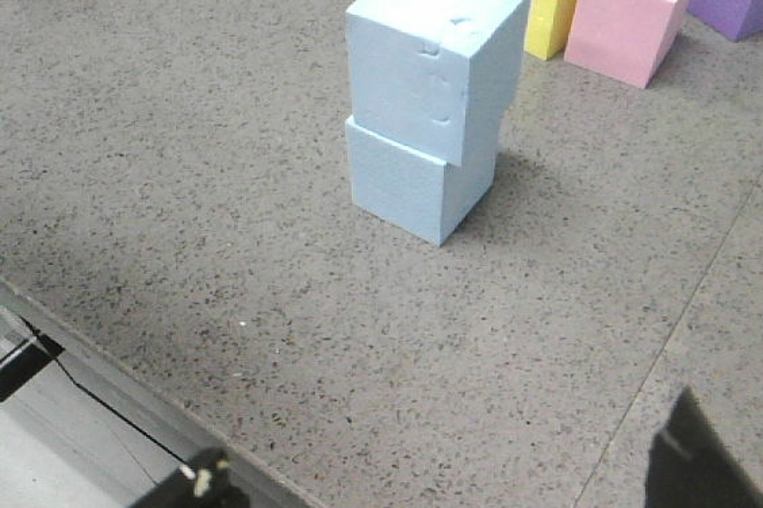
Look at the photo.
With respect to the gripper, is the pink cube @ <620, 39> located on the left or on the right? Tell me briefly.
=> Right, judging by the image.
How far does the TCP still need to travel forward to reach the level of the pink cube @ <620, 39>? Round it. Tell me briefly.
=> 15 in forward.
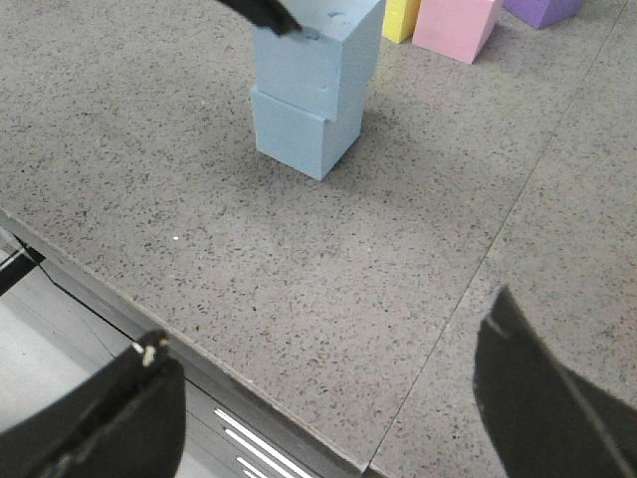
With respect to the gripper, is the pink cube @ <454, 29> located on the left or on the right? Tell me briefly.
=> Right, judging by the image.
How far does the TCP still need to travel forward to reach the level of the pink cube @ <454, 29>? Round it. Tell me briefly.
=> 15 in forward.
